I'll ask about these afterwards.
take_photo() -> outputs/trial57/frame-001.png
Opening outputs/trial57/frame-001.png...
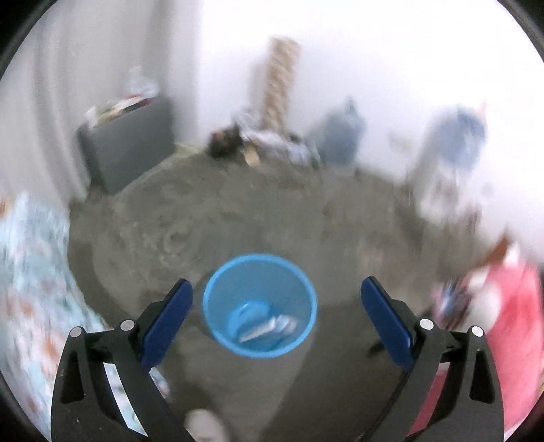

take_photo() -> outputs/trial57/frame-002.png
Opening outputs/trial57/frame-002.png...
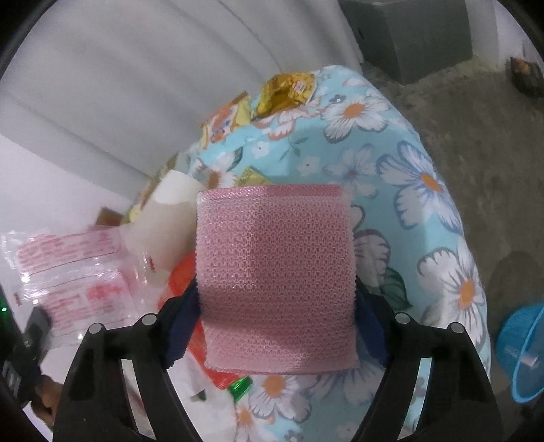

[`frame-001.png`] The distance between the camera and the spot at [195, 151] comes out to 4 ft.
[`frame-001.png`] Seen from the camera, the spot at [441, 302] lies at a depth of 2 ft.
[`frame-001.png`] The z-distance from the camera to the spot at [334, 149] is 4 ft.
